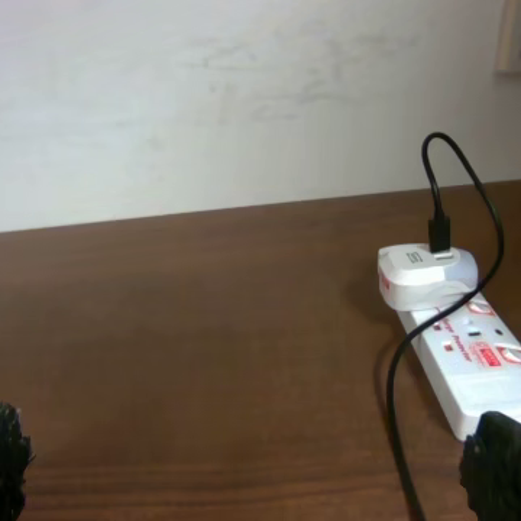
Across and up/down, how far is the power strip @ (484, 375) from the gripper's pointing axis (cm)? 14.4 right / 11.5 down
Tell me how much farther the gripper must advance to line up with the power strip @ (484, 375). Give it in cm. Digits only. 16.4
